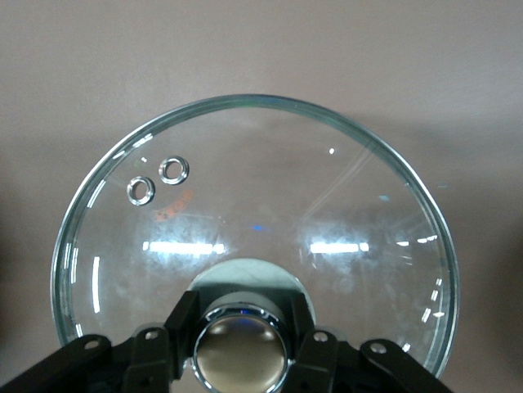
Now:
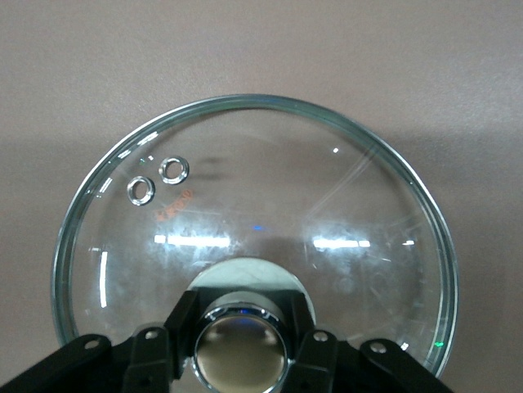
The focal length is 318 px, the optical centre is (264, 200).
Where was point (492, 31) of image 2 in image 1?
[349, 107]
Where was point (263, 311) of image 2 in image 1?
moved
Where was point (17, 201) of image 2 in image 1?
hidden
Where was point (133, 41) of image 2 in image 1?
[144, 113]
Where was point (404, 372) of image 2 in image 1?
on the gripper
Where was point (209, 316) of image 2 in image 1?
moved
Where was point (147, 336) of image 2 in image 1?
on the gripper
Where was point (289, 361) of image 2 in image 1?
moved
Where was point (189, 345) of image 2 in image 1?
on the gripper
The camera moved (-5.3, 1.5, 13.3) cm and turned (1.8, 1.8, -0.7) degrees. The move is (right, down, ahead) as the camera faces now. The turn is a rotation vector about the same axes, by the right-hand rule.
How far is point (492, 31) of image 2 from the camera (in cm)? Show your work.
Same point in image 1: (349, 107)
Lens distortion: small
Corrected for the turn = (349, 107) rotated by (-1.8, -1.8, 0.7) degrees = (339, 119)
Disparity in x = 339 − 492 = -153 px
Pixels from centre = 339 − 264 = 75 px
Depth = (focal length × move right − pixels from centre × move ahead) ÷ disparity = (318 × (-5.3) − 75 × 13.3) ÷ (-153) = (-1685.4 − 997.5) ÷ (-153) = -2682.9 ÷ (-153) = 17.5 cm
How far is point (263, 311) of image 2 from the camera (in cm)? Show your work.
Same point in image 1: it moved, so can't triangulate
Estimated depth ≈ 13.3 cm
